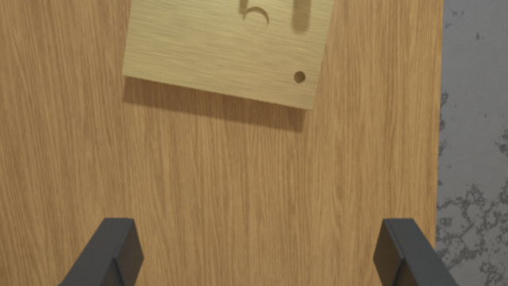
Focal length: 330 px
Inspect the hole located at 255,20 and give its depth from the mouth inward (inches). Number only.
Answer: 0.2
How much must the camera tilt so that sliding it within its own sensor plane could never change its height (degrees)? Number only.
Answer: 12
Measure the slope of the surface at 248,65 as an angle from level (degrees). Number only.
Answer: 0
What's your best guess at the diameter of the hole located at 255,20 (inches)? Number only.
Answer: 1.1
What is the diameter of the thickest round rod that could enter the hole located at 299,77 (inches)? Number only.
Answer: 0.5
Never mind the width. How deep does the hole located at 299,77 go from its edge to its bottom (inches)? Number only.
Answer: 0.6
